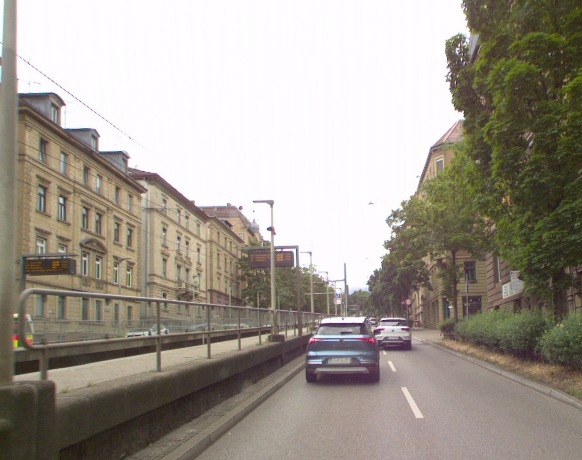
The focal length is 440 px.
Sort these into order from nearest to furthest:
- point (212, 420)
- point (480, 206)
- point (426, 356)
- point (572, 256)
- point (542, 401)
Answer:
point (212, 420), point (542, 401), point (572, 256), point (480, 206), point (426, 356)

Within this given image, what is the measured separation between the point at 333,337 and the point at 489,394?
11.4 feet

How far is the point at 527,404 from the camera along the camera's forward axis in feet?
21.9

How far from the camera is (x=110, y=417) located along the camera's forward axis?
14.0 feet

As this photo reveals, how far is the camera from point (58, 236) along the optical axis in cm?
3522

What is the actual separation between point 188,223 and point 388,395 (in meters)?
52.8

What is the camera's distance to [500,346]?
37.4ft

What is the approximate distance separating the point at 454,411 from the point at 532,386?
9.94ft

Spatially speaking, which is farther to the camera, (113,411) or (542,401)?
(542,401)

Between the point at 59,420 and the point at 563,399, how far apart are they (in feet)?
24.3

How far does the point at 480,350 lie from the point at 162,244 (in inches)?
1639

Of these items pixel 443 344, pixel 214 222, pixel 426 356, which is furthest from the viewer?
pixel 214 222

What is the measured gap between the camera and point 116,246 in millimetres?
42533

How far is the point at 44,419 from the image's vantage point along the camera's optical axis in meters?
3.54

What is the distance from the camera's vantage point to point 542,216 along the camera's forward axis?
9429 millimetres

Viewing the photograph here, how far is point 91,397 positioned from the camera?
4.08m

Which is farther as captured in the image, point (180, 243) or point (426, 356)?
point (180, 243)

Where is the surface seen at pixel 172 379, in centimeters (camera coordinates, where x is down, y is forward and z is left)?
(183, 562, 141)

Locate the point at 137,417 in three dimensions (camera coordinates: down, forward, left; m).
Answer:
(1.99, 4.90, 1.60)

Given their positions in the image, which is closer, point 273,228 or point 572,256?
point 572,256

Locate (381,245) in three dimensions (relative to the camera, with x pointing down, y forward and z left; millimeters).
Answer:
(691, 20503, -4280)

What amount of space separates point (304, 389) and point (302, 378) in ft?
5.90

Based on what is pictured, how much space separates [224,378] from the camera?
7.40 m
